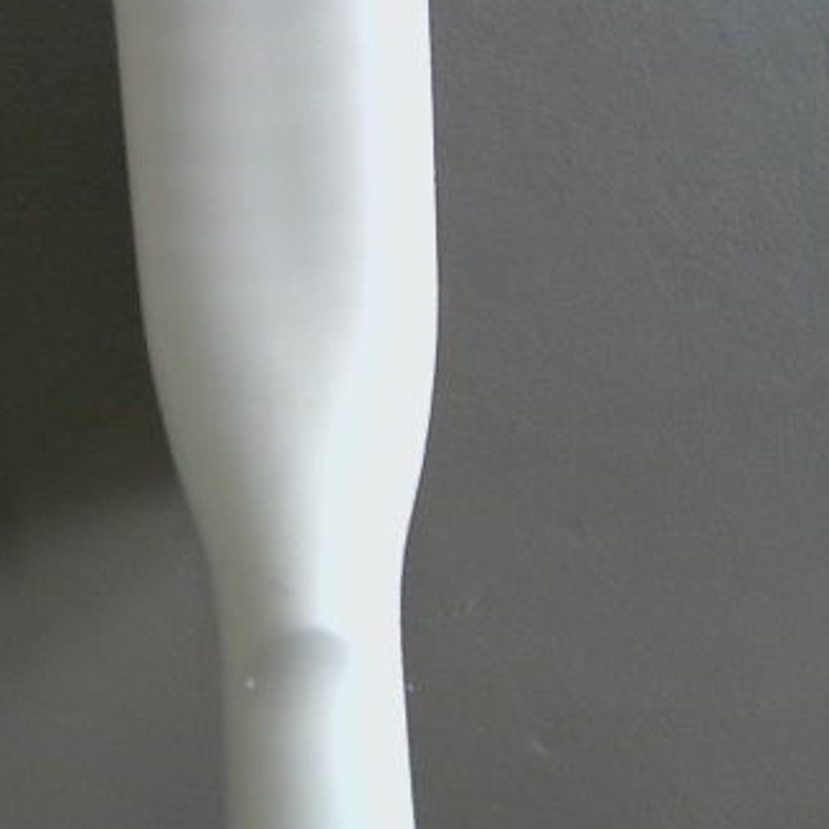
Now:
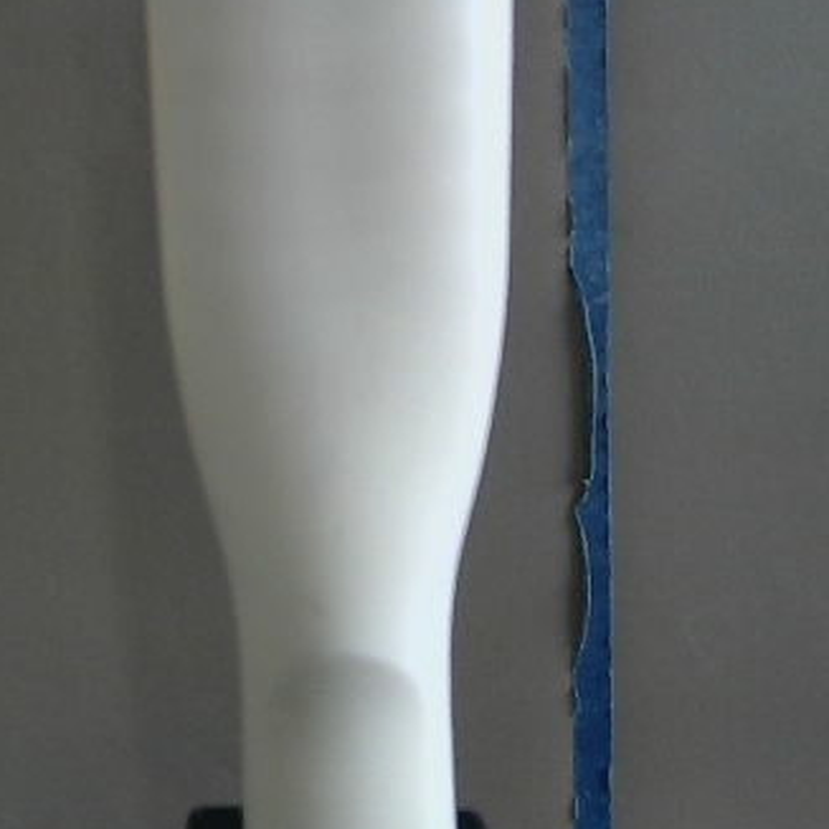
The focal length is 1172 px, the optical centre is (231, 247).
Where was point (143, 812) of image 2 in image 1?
out of view
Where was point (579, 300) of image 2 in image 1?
out of view
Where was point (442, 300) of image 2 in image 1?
moved
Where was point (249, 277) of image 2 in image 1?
moved
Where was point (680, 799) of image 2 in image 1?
out of view
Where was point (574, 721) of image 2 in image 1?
out of view
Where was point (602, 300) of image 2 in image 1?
out of view
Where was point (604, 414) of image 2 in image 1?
out of view
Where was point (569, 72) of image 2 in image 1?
out of view
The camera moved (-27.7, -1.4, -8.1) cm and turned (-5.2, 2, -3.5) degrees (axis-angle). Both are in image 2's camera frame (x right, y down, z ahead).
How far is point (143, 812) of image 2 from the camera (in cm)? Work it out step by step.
Match in image 1: out of view, so can't triangulate
Estimated depth ≈ 32.9 cm
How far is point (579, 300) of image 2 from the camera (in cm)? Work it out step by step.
Match in image 1: out of view, so can't triangulate
Estimated depth ≈ 29.8 cm
